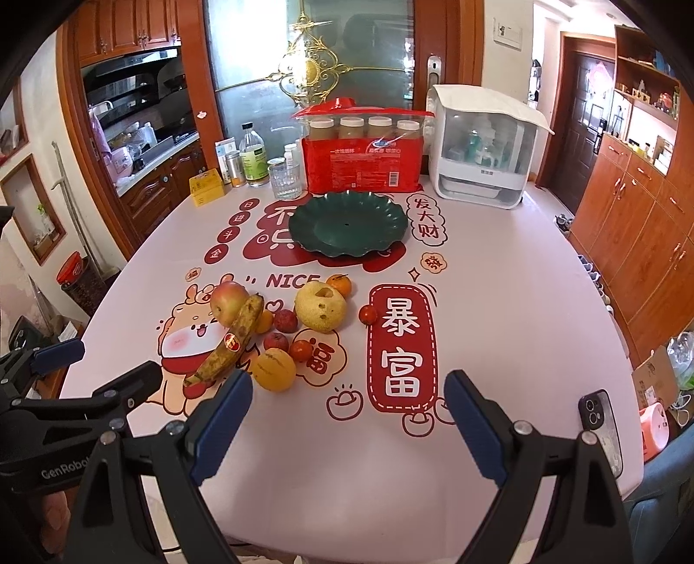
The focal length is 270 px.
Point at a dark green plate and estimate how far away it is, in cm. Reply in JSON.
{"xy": [355, 224], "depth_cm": 53.2}
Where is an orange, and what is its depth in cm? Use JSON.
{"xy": [341, 283], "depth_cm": 39.1}
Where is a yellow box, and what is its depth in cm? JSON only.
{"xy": [206, 187], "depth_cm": 65.1}
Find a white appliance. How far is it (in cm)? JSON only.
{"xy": [485, 132], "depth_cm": 46.4}
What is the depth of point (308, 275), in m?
0.450
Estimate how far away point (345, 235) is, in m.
0.508
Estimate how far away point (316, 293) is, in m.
0.350
